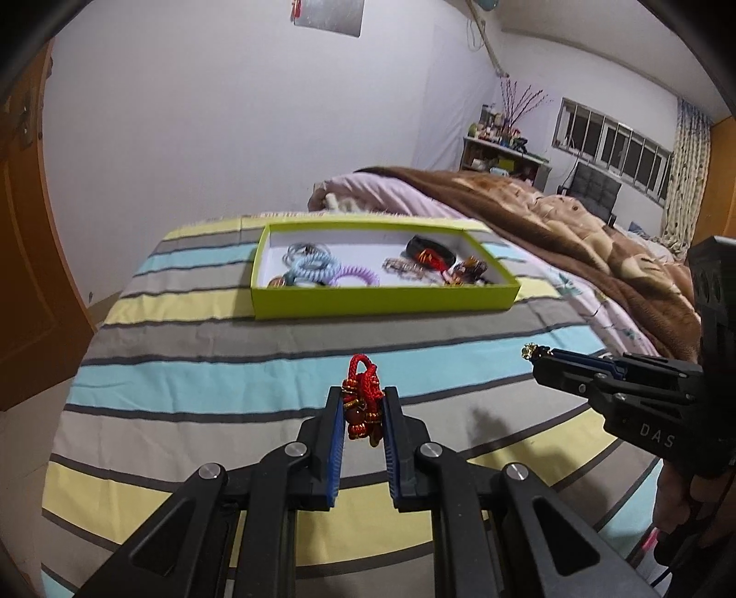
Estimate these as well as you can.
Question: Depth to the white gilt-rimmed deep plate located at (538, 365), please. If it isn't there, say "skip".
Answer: skip

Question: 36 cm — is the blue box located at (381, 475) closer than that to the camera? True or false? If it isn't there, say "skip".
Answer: skip

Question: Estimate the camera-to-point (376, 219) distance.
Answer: Approx. 44.9 cm.

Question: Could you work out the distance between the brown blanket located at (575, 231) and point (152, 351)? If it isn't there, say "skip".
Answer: Approx. 106.6 cm.

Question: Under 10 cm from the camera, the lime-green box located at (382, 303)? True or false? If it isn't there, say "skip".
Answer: False.

